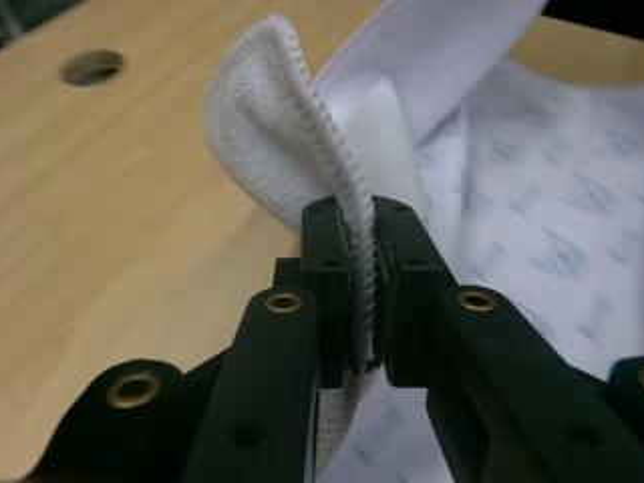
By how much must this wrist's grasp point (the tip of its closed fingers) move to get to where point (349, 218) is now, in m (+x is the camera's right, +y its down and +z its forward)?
(0.002, -0.001, 0.006)

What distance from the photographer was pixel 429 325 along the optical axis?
0.082 m

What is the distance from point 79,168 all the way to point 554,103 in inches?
12.69

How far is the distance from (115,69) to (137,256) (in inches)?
7.19

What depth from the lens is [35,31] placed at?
369 millimetres

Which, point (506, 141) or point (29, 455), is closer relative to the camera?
point (29, 455)

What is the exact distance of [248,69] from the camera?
0.397 ft

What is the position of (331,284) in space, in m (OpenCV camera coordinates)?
(0.002, 0.008, 0.082)

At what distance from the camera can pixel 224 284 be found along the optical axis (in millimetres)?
230

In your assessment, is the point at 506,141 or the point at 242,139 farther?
the point at 506,141

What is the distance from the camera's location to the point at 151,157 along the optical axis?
283 mm

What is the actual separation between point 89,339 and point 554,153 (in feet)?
0.950

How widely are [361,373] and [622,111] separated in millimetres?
304

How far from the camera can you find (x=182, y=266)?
0.236 meters

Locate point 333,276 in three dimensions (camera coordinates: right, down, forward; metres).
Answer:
(0.002, 0.007, 0.082)

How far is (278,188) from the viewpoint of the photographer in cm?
13.0

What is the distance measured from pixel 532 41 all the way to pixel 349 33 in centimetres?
15.7

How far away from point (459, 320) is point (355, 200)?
0.159 ft

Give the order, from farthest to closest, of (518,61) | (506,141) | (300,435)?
1. (518,61)
2. (506,141)
3. (300,435)

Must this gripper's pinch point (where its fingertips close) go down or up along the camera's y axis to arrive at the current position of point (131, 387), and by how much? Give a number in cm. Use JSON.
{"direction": "down", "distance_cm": 2.6}

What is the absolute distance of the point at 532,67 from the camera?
347mm

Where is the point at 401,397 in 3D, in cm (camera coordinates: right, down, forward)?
(3.5, 6.9, 19.3)

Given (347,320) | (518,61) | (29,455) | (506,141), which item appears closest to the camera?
(347,320)

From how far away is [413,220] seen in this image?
101mm

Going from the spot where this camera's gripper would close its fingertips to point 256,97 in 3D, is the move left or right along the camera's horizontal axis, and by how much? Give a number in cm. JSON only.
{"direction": "left", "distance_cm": 2.3}

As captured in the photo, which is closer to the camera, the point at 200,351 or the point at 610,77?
the point at 200,351

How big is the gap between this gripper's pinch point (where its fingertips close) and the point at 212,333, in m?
0.131
